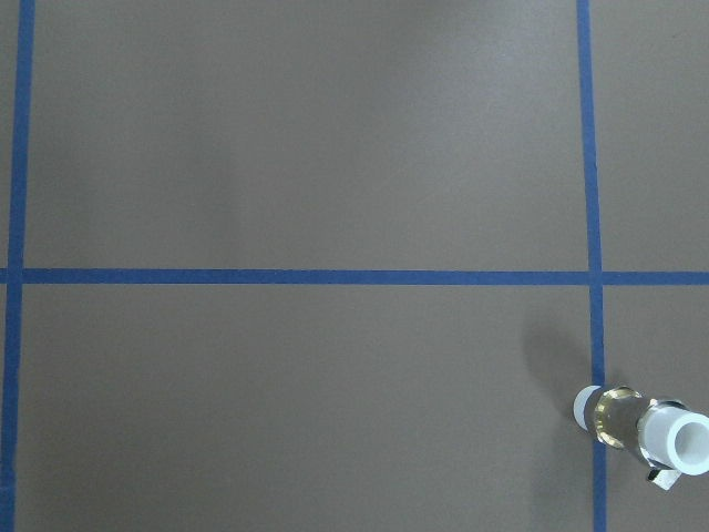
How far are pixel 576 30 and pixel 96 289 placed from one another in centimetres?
38.9

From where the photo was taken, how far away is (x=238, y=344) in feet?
1.140

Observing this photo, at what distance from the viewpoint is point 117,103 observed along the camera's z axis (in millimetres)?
348

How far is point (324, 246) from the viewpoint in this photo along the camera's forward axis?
0.356 m

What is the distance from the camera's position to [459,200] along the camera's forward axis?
0.367m

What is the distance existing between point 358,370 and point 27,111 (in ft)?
0.929

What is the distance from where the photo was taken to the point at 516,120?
1.226 feet

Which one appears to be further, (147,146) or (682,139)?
(682,139)

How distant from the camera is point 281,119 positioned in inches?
14.09

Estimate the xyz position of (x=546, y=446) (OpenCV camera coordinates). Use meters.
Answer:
(0.136, 0.126, 0.364)

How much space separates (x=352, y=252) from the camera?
358mm

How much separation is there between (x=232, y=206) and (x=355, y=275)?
0.317ft

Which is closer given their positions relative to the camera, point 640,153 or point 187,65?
point 187,65

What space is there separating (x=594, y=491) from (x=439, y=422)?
0.124 meters

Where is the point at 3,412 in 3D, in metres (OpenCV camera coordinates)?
(-0.227, 0.094, 0.331)

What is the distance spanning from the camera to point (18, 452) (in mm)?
331

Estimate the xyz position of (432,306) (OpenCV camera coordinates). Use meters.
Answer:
(0.055, 0.027, 0.361)

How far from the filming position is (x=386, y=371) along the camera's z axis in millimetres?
356

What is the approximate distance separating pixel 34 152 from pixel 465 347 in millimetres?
321

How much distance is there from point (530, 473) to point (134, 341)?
287 millimetres

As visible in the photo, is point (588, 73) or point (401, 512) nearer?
point (401, 512)
